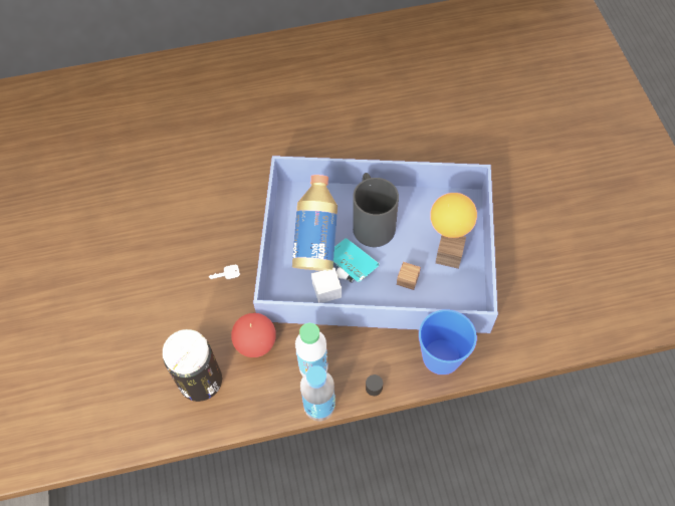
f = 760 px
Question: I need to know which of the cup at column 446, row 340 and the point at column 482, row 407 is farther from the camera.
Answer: The point at column 482, row 407.

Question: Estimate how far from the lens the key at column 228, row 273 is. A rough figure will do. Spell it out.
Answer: Four feet.

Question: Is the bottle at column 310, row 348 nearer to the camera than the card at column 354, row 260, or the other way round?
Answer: The bottle.

